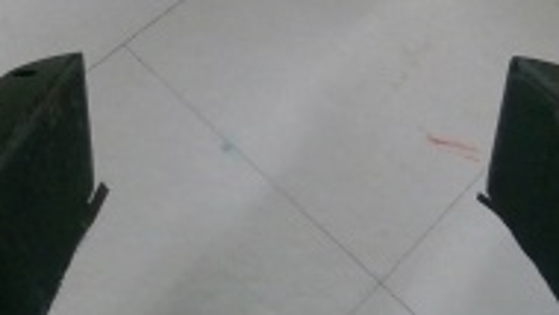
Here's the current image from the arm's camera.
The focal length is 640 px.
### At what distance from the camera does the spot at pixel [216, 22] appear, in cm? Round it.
about 18 cm

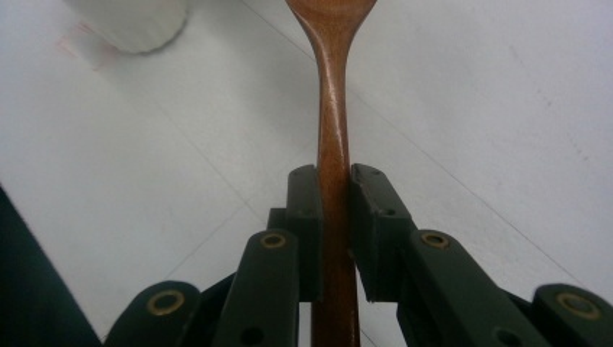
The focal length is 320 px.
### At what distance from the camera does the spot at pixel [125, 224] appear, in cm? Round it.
about 19 cm

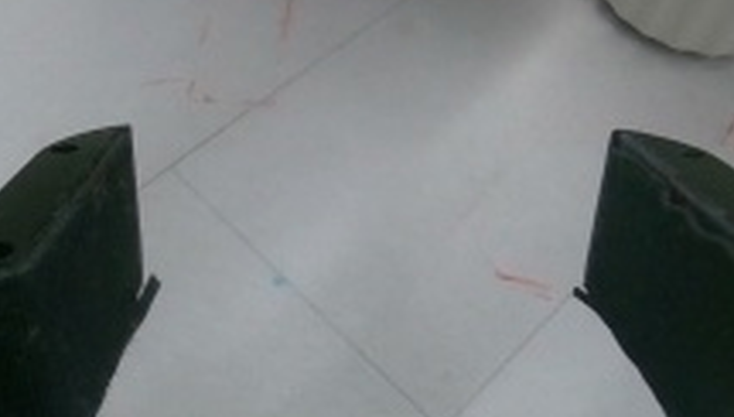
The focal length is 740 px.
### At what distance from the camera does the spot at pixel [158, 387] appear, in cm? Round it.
about 16 cm

